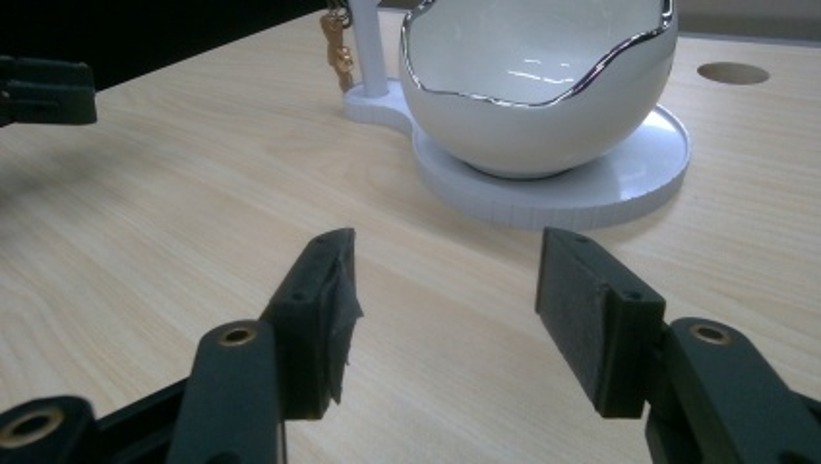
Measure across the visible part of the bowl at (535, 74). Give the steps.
True size ≈ 11.9 cm
Opposite edges: (403, 88), (661, 88)
Size in pixels = 661 − 403 = 258 px
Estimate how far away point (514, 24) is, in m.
0.26
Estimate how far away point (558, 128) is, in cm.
18.1
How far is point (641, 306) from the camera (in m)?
0.07
